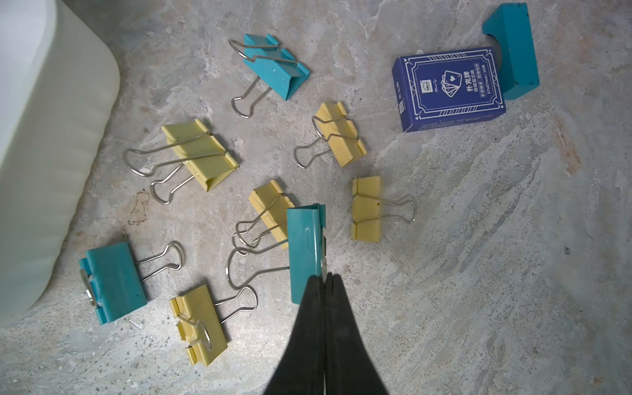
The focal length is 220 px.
Operator: With pixel rows counted downward from the top edge, which has the smaller row number, the teal binder clip at pixel (x=108, y=272) or the yellow binder clip at pixel (x=367, y=206)?
Robot: The yellow binder clip
Operator: To shift the view from the teal binder clip at pixel (x=108, y=272) toward the yellow binder clip at pixel (x=367, y=206), should the camera pan left or right?
Robot: Right
